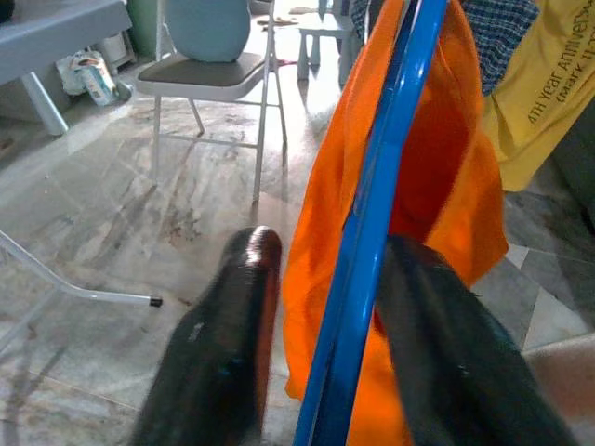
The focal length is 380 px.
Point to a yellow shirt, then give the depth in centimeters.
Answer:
(548, 84), 84.3 centimeters

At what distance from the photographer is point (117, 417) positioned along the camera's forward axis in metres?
0.83

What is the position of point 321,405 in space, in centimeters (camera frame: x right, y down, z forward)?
(0.5, 3.8, 7.6)

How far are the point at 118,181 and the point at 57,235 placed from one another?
313mm

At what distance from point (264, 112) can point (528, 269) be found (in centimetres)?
97.4

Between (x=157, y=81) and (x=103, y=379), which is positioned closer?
(x=103, y=379)

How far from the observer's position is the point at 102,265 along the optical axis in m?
1.14

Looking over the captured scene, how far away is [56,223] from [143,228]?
308mm

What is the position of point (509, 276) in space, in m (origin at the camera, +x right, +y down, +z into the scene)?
(0.605, 0.161, 1.069)

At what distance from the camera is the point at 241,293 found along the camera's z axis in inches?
2.85

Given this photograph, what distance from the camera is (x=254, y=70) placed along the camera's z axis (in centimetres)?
122.5

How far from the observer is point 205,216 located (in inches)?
51.41

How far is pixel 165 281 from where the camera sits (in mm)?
1095

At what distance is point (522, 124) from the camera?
3.032 feet

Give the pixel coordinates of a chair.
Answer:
(209,70)

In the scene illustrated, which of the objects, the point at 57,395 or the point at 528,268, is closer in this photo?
the point at 57,395

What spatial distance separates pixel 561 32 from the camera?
0.79m

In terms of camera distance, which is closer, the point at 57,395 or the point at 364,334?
the point at 364,334

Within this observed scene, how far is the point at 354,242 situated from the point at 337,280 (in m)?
0.02
